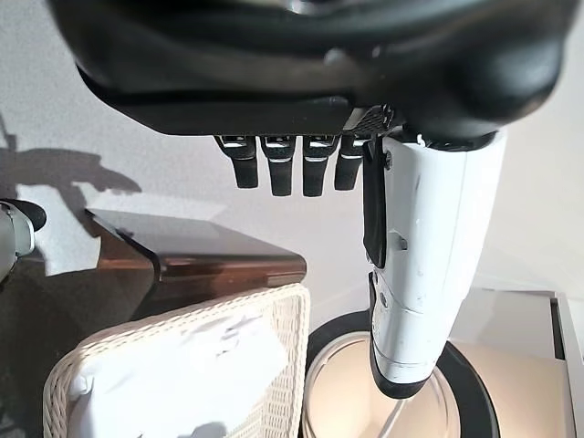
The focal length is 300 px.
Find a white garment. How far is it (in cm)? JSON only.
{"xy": [171, 385], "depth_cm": 29.2}
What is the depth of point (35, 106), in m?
0.480
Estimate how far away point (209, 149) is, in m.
0.709
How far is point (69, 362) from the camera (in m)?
0.242
